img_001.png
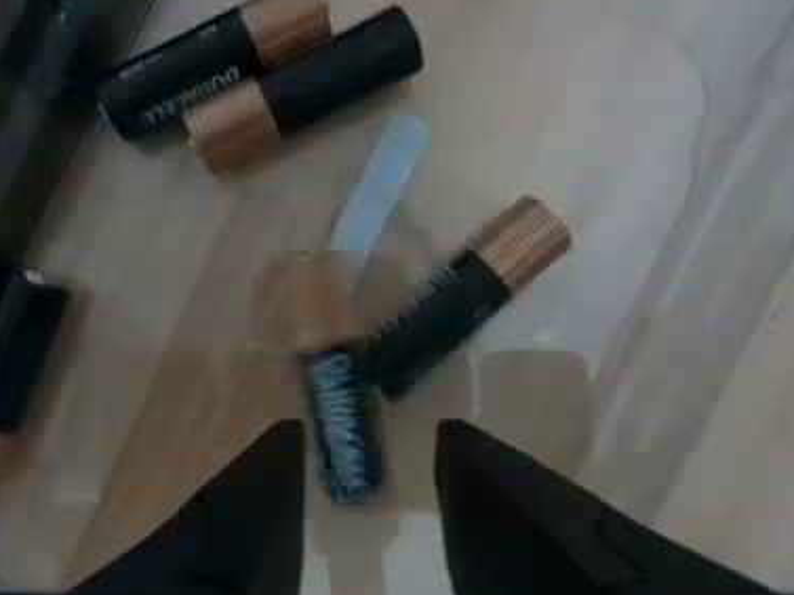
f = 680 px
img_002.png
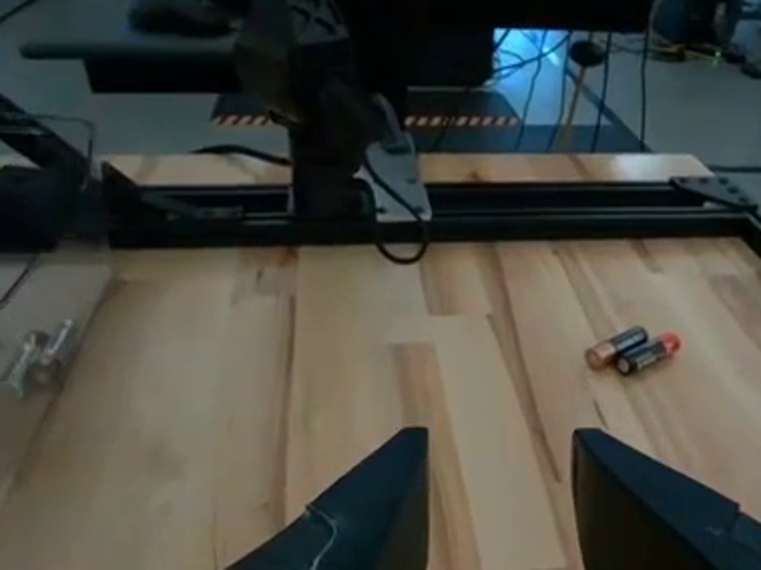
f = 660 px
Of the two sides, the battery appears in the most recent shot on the right.
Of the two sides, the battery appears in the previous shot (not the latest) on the left.
